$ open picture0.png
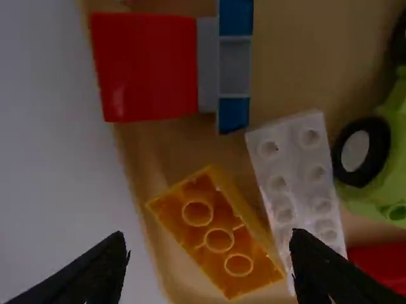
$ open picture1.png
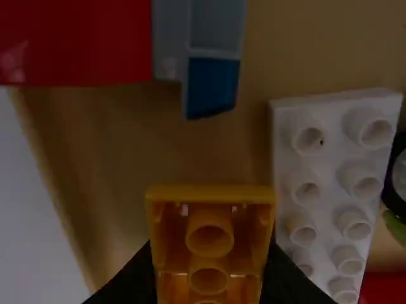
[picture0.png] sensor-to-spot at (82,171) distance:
13.0 cm
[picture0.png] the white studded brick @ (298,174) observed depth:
10.9 cm
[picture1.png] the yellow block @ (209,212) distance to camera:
6.6 cm
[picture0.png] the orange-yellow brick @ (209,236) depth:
11.2 cm
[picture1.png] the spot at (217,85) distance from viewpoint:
5.5 cm
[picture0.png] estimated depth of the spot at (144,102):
8.6 cm
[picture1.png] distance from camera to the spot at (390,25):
6.1 cm
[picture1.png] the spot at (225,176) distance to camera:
8.1 cm
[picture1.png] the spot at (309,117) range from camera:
6.3 cm
